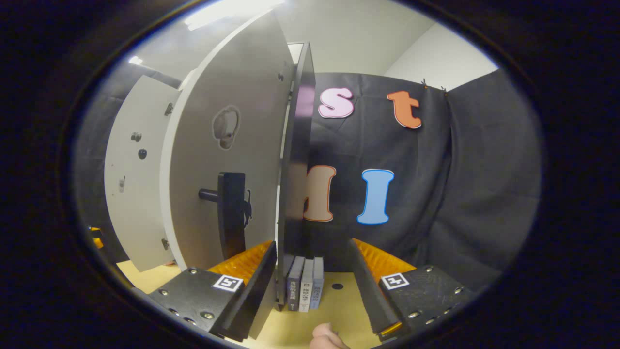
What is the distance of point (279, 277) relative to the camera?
0.323 m

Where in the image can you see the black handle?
(231,213)

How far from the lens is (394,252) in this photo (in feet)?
2.208

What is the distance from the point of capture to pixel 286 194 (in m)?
0.312

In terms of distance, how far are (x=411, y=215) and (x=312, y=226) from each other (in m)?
0.512

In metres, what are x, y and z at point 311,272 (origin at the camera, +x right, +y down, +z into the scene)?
(0.003, 0.346, 0.414)

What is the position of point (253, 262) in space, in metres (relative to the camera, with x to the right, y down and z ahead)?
(-0.043, 0.072, 0.095)

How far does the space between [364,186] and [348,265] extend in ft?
1.666

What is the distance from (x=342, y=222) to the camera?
2.326 ft

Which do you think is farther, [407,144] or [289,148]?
[407,144]

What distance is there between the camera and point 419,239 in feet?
2.127

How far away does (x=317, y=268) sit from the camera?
0.446m

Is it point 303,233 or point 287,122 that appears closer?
point 287,122

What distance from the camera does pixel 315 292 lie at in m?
0.383

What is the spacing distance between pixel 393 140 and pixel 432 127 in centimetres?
27.2

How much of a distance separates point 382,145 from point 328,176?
0.309 metres

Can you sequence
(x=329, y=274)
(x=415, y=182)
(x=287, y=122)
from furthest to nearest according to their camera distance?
(x=329, y=274), (x=415, y=182), (x=287, y=122)

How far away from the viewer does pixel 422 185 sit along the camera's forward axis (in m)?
0.615
